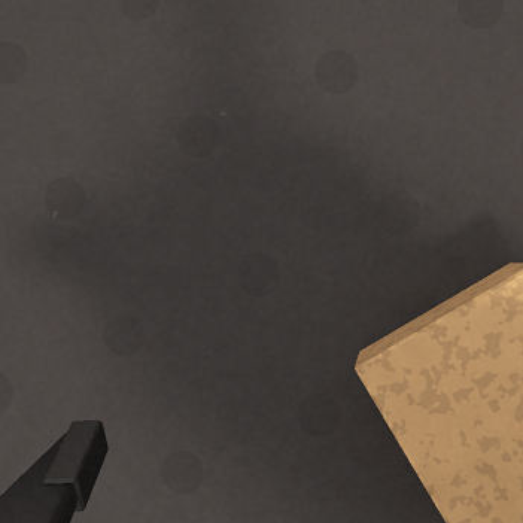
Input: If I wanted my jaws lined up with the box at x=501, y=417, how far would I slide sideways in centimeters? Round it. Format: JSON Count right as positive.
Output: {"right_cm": 4}
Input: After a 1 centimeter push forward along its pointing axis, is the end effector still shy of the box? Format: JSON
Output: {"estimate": true}
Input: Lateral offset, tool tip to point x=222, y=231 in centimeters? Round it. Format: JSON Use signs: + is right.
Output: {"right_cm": -4}
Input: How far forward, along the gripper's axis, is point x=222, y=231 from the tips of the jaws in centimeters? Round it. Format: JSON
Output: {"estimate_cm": 8}
